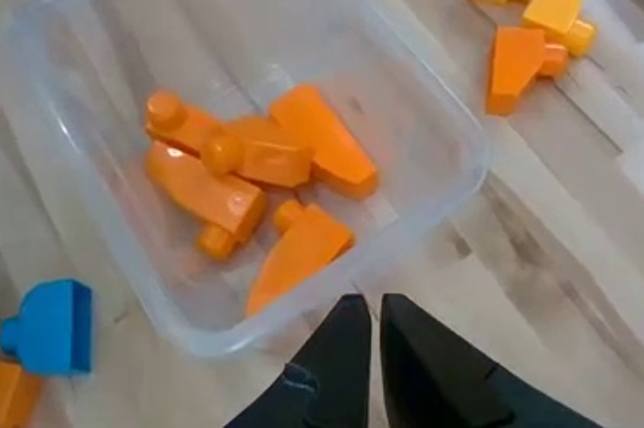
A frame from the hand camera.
In reality, the blue block @ (47, 333) is 5.9 cm wide.
